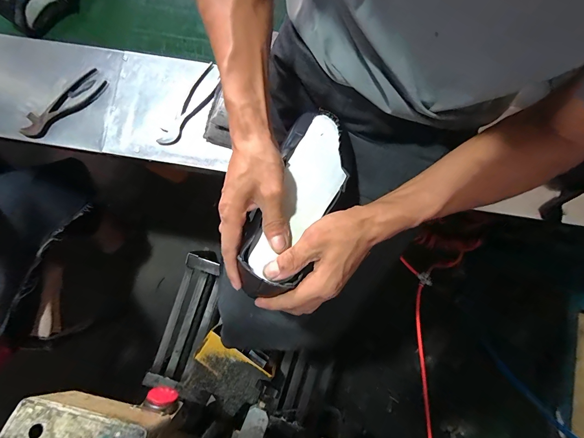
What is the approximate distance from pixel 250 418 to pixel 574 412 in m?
0.693

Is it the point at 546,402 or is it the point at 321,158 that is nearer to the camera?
the point at 321,158

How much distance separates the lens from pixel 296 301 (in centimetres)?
30.9

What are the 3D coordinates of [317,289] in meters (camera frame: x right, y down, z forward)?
(0.025, 0.071, 0.299)

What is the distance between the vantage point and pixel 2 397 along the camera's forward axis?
1.172 metres

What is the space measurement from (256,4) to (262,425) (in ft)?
2.040

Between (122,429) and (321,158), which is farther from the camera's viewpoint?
(122,429)

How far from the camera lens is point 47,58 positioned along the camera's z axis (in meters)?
0.638

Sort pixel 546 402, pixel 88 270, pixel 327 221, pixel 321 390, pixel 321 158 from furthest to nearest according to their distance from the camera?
pixel 88 270
pixel 321 390
pixel 546 402
pixel 321 158
pixel 327 221

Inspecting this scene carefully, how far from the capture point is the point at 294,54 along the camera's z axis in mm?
404

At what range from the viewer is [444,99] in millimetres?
339

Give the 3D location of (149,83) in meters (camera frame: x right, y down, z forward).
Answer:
(-0.298, -0.283, 0.628)

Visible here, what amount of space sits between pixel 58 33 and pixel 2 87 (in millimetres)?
170

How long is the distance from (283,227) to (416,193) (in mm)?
147

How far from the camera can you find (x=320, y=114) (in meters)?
0.429

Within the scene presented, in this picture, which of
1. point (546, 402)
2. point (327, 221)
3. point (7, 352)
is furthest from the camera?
point (7, 352)

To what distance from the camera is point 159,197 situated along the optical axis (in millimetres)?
1369

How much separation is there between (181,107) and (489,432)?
5.091ft

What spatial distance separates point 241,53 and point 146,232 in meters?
1.194

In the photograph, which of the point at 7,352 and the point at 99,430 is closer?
the point at 99,430

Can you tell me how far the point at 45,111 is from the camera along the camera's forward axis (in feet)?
2.009

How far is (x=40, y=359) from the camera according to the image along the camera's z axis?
50.53 inches

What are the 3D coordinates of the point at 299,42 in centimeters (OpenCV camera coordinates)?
(1.0, -23.3, 39.6)
